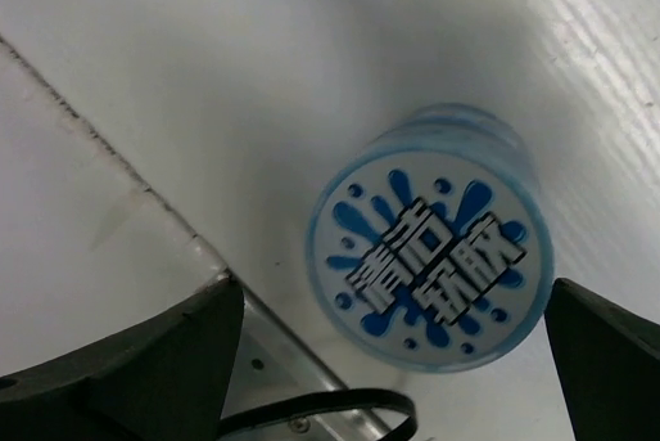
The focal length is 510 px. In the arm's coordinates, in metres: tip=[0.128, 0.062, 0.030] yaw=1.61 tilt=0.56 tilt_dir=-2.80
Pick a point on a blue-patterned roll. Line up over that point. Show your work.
Blue-patterned roll: pixel (429, 243)
Going straight down, the gripper lands at: (392, 290)
Error right in the image ≈ 0.012 m
Error up in the image ≈ 0.023 m
Image right, in the arm's axes = (cos(yaw), sin(yaw)) = (cos(1.61), sin(1.61)) = (-0.039, 0.999)
Image up, in the arm's axes = (-sin(yaw), cos(yaw)) = (-0.999, -0.039)
Move = error right * image right + error up * image up = 0.012 * (-0.039, 0.999) + 0.023 * (-0.999, -0.039) = (-0.023, 0.011) m
Target = tip + move = (0.128, 0.062) + (-0.023, 0.011) = (0.105, 0.073) m
Length of the move = sqrt((-0.023)^2 + 0.011^2) = 0.025 m
Lined up already (within 0.02 m)? 0.025 >= 0.02, so no
